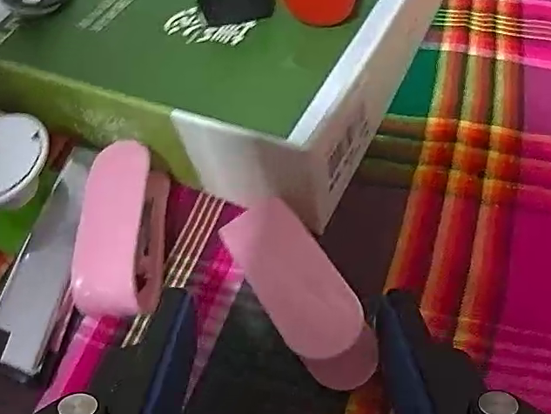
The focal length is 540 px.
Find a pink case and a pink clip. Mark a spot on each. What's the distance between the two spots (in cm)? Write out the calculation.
Pink case: pixel (312, 305), depth ≈ 11.2 cm
Pink clip: pixel (118, 250), depth ≈ 12.7 cm
Difference across the image ≈ 4.8 cm
Depth difference = 12.7 − 11.2 = 1.5 cm
Distance = √(difference across the image² + depth difference²) = √(4.8² + 1.5²) = 5.0 cm
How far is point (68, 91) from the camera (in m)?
0.152
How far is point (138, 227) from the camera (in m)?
0.130
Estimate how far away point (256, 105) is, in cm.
18.0
